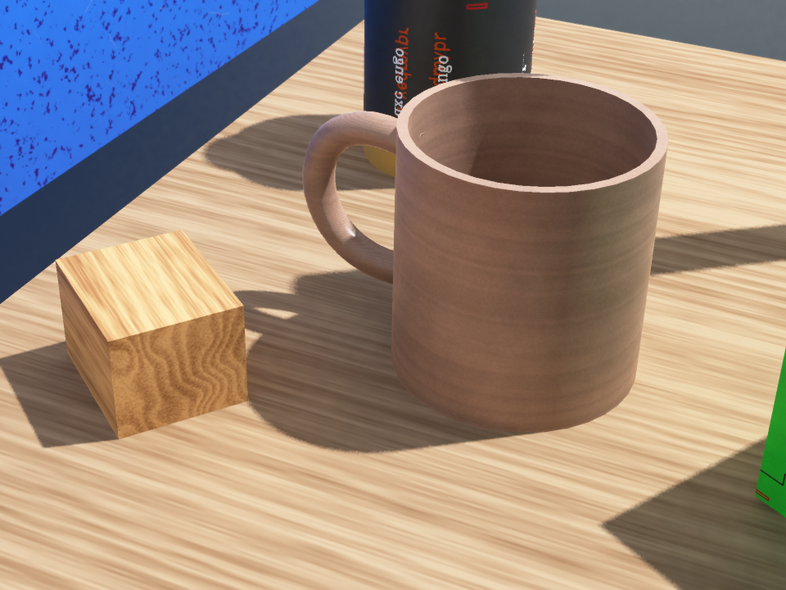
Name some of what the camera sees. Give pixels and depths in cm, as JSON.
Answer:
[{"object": "mug", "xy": [505, 258], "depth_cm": 36.2}]

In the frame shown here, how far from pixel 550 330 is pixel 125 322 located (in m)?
0.11

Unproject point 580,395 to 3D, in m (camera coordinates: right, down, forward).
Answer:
(0.052, 0.028, 0.388)

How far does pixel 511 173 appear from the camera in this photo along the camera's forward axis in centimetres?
42.6

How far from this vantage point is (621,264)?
14.61 inches

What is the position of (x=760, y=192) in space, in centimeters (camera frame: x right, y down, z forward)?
(13.4, -3.8, 51.3)

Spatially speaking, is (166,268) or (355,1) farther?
(355,1)

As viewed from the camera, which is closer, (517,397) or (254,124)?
(517,397)

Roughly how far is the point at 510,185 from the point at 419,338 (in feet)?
0.20

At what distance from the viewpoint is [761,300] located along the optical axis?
1.480ft

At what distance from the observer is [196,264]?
401 millimetres

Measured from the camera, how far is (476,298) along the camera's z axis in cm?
37.1

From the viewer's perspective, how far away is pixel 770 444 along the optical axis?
0.36 m

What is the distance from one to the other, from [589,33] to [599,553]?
1.130 feet

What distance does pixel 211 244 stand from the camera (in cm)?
47.4

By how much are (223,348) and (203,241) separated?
0.10 meters

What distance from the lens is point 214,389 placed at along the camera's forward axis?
393 mm

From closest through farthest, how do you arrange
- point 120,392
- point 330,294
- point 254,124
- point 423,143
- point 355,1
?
point 120,392, point 423,143, point 330,294, point 254,124, point 355,1
